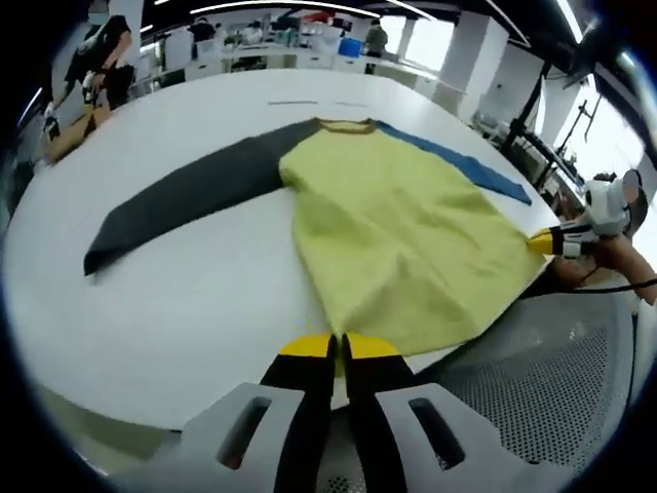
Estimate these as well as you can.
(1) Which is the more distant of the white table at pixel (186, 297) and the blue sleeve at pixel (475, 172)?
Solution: blue sleeve
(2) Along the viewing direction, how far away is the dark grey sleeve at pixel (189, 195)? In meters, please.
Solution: 0.221
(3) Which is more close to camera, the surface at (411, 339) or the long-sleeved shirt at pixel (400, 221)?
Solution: surface at (411, 339)
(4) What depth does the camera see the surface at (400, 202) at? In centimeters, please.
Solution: 26.6
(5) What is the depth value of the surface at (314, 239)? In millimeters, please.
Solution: 213
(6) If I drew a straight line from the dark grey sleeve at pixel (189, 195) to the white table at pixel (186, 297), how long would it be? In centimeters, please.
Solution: 13.0
